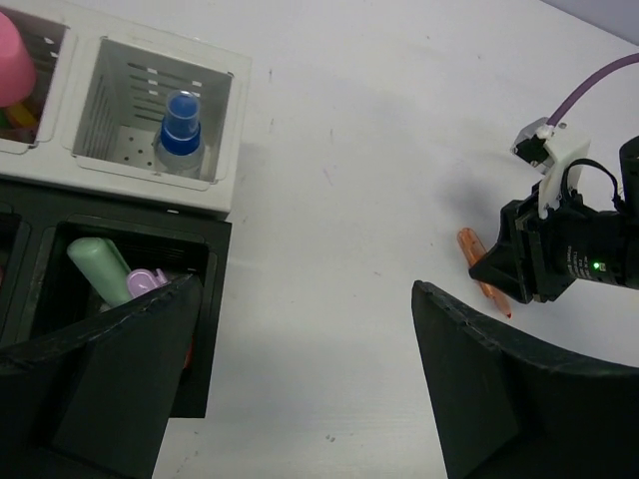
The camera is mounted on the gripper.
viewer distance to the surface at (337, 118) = 420 mm
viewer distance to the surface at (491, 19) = 542 mm
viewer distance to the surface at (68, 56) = 210 mm
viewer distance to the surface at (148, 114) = 298 mm
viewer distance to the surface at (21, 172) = 191 mm
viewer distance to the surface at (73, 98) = 206 mm
